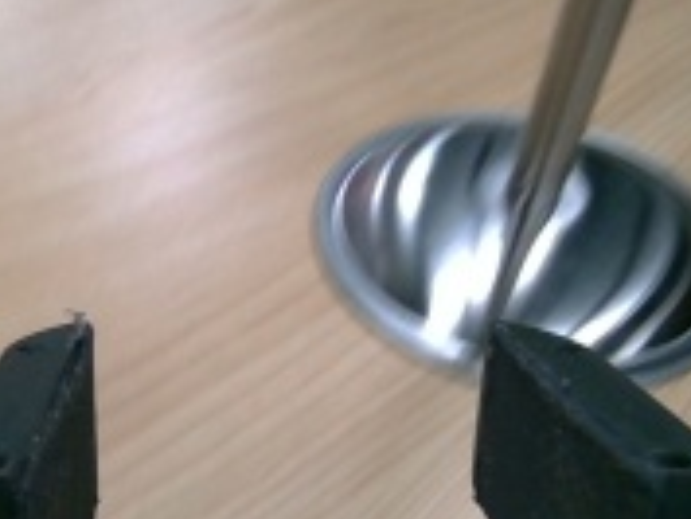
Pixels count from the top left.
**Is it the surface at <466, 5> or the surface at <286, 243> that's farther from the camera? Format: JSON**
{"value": "surface at <466, 5>"}

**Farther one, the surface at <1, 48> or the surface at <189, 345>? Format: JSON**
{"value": "surface at <1, 48>"}

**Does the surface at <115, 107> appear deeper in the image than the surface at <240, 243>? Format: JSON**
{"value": true}

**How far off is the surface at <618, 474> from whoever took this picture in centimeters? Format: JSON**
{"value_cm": 7.7}

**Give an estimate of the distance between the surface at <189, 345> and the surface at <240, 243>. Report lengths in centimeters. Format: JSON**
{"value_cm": 5.1}

